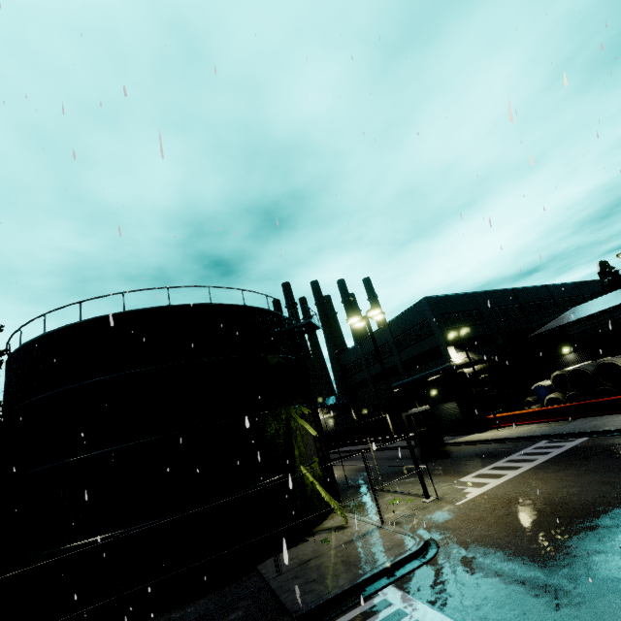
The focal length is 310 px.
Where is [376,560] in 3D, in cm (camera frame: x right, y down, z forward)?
(224, 842, 1046)

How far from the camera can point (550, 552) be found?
28.6ft

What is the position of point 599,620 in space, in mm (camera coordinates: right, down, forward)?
(5698, 6119, 6129)

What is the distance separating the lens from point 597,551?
8211 mm

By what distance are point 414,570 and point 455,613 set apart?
8.19ft

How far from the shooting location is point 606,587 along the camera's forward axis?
6906 mm

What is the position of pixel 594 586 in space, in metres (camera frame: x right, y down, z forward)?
(6.43, 6.25, 7.04)

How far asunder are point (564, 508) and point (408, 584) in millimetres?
6503

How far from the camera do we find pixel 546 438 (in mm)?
21547

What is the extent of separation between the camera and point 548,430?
22.8 metres

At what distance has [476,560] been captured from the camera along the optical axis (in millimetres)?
9344

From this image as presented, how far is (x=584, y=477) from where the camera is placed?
43.3ft

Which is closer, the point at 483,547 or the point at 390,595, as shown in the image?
the point at 390,595

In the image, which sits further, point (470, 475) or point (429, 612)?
point (470, 475)

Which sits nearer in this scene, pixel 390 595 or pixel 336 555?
pixel 390 595

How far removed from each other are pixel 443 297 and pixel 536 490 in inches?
1042

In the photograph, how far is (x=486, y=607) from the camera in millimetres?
7301

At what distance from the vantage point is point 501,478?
16.0 metres

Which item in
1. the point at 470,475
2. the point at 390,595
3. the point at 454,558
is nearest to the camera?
the point at 390,595

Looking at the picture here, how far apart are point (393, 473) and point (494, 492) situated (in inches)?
434

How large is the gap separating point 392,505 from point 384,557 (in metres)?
6.28

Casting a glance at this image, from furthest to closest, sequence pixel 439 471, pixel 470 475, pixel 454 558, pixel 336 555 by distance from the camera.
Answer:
pixel 439 471 → pixel 470 475 → pixel 336 555 → pixel 454 558

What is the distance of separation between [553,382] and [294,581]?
95.5 ft
